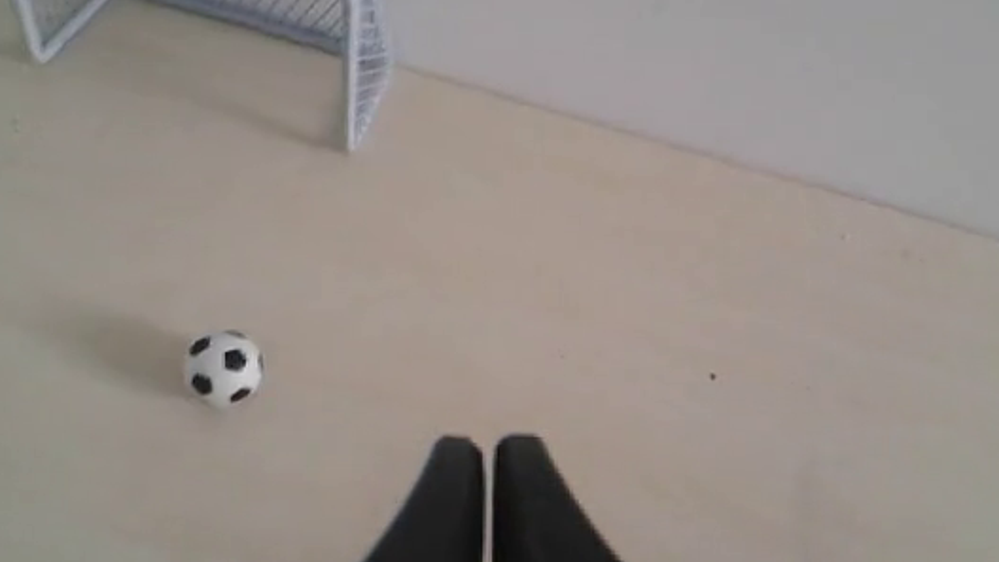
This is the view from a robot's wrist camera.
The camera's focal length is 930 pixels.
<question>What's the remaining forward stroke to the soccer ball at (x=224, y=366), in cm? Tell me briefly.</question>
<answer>The approach-axis offset between the TCP and the soccer ball at (x=224, y=366) is 27.5 centimetres.</answer>
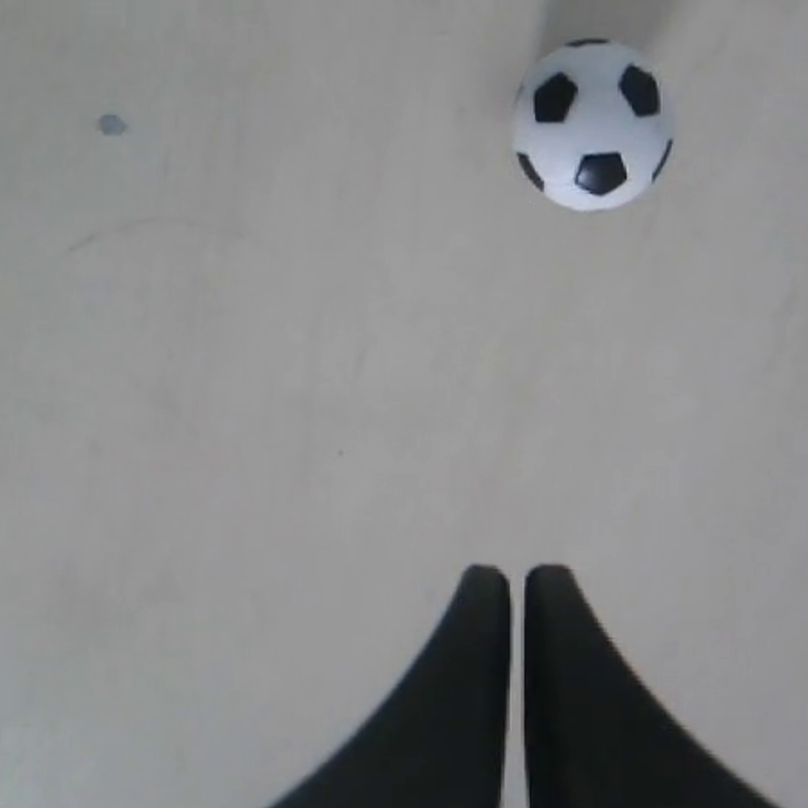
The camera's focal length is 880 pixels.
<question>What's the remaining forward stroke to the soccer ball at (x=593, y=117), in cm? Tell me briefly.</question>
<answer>The approach-axis offset between the TCP and the soccer ball at (x=593, y=117) is 8.6 centimetres.</answer>
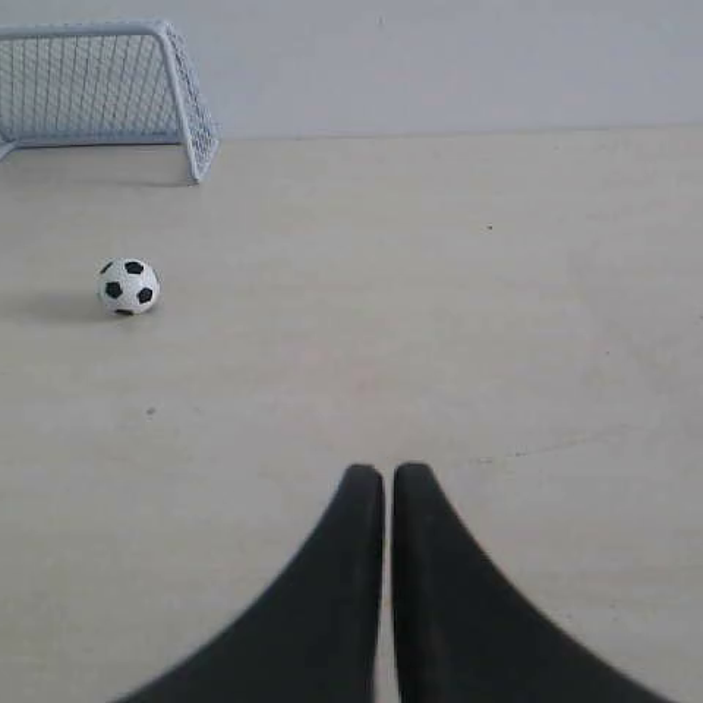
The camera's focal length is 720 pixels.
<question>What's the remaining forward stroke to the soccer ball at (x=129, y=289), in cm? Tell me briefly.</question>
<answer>The approach-axis offset between the TCP and the soccer ball at (x=129, y=289) is 30.9 centimetres.</answer>
